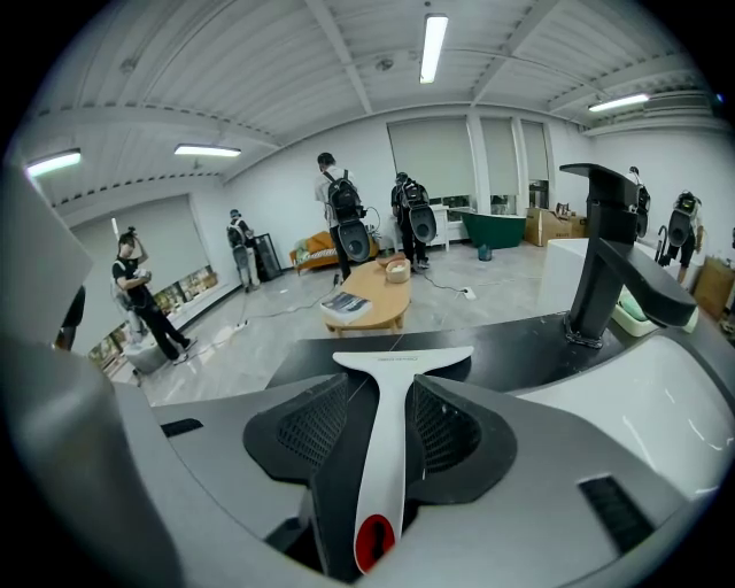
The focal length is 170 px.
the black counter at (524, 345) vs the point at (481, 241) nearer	the black counter at (524, 345)
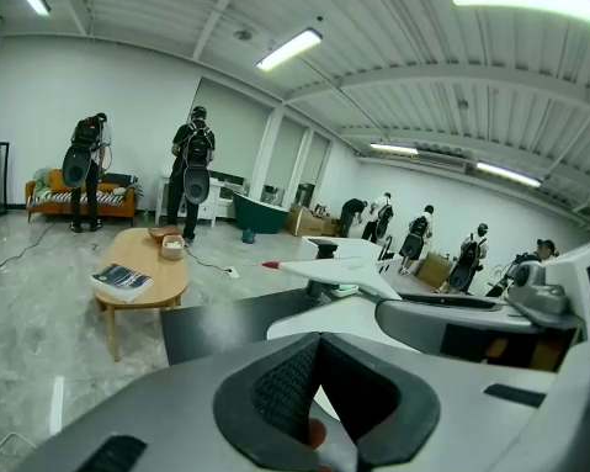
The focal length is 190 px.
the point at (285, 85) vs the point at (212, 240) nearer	the point at (212, 240)
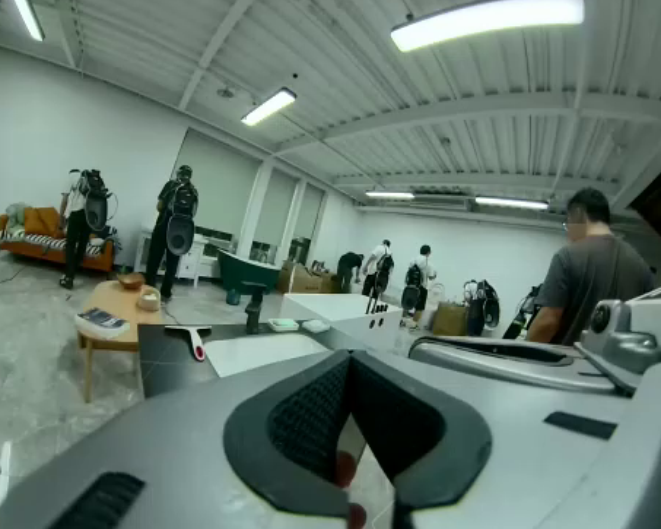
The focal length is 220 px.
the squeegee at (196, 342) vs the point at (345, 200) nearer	the squeegee at (196, 342)
